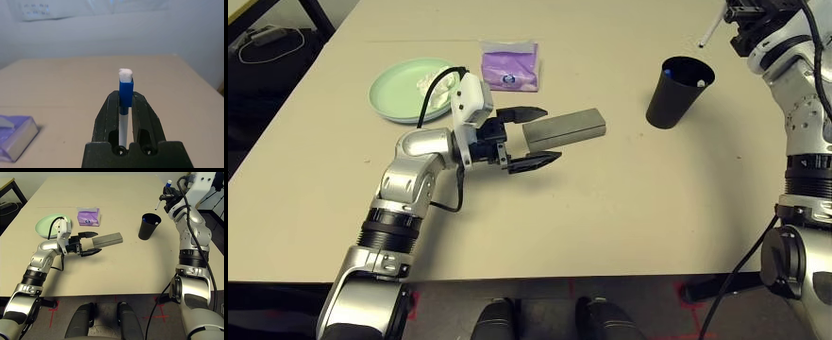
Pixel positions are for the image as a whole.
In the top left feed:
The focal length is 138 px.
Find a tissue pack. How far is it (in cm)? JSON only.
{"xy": [15, 134], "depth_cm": 32.2}
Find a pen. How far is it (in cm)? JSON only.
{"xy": [125, 91], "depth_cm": 11.6}
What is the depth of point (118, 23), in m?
1.256
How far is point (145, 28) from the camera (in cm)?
126.5
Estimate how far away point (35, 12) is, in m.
1.247
